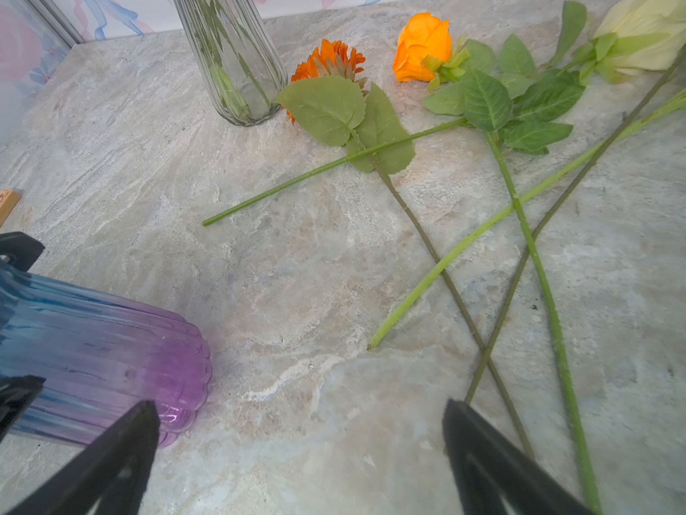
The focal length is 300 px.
- Which of the cream bloom at [648, 27] and the orange bloom at [332, 60] has the smaller distance to the fingertips?
Options: the cream bloom | the orange bloom
- the orange bloom
